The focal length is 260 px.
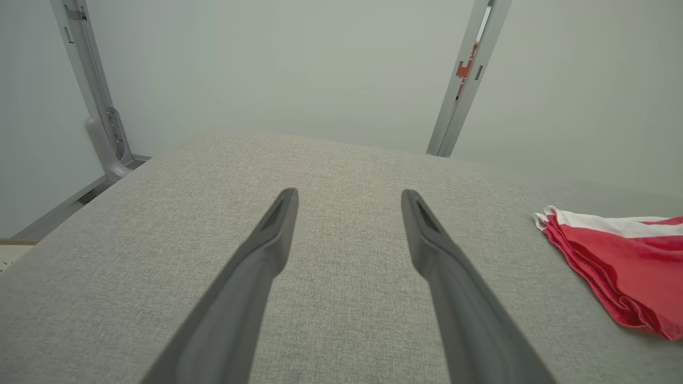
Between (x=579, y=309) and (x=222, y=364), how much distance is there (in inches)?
11.63

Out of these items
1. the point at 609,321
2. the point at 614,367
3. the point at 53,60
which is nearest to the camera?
the point at 614,367

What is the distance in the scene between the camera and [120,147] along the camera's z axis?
0.83 m

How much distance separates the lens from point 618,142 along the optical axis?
708 millimetres

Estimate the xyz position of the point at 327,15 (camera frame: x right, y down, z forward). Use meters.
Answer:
(-0.031, -0.401, 0.617)

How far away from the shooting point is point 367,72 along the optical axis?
0.68m

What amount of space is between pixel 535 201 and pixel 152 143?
1026mm

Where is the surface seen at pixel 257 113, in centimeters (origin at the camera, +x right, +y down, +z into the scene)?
(-24.4, -20.4, 76.2)

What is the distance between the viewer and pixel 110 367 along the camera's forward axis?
0.497 feet

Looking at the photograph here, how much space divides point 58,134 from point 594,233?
3.338 ft

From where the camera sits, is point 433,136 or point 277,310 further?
point 433,136

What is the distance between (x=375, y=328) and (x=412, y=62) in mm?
641

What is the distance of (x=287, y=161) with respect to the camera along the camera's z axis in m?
0.37

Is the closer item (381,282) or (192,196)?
(381,282)

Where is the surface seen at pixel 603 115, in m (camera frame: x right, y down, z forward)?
(0.707, -0.184, 0.673)

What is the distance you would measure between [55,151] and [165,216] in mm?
616

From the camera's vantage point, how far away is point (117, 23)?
657mm

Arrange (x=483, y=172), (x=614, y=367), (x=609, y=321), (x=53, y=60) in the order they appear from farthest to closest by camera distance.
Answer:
1. (x=53, y=60)
2. (x=483, y=172)
3. (x=609, y=321)
4. (x=614, y=367)

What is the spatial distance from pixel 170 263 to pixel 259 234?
185 mm

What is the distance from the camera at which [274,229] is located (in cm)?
8.4

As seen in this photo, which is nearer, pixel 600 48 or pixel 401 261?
pixel 401 261

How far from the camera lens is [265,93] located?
0.73 metres

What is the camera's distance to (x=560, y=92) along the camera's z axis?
2.153 feet
